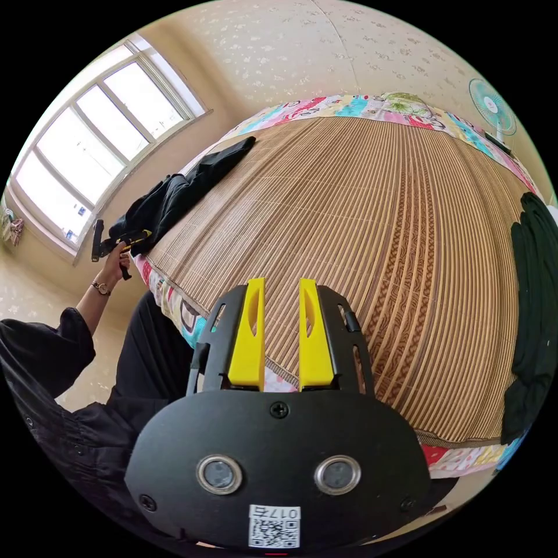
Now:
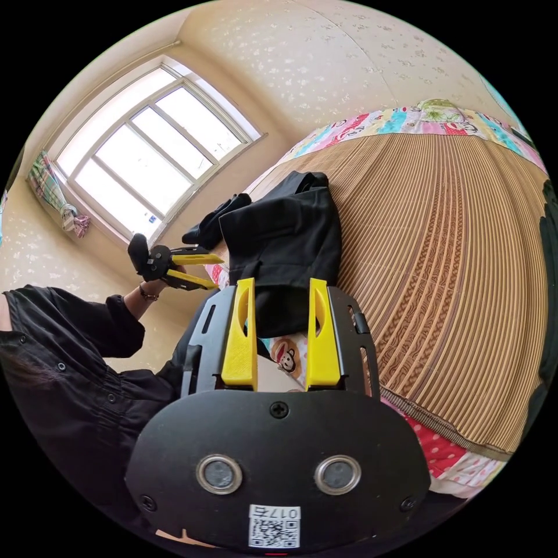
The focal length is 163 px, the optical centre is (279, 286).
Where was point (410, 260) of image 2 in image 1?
[379, 260]
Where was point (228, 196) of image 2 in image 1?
[160, 177]
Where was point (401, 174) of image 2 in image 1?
[360, 158]
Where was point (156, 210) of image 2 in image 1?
[86, 200]
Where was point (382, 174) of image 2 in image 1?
[339, 156]
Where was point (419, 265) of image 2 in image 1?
[389, 268]
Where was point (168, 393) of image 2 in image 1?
[123, 434]
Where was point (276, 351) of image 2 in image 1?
hidden
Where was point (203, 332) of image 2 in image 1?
moved
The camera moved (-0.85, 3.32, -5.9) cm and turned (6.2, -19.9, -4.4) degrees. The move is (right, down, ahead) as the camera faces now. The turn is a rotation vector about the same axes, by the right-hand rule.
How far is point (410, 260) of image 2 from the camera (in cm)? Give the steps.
Match in image 1: (379, 260)
Lens distortion: too large to triangulate
Depth by eye ~ 18.5 cm
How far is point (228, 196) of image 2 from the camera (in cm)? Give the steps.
Match in image 1: (160, 177)
Lens distortion: too large to triangulate
Depth by eye ~ 142.9 cm
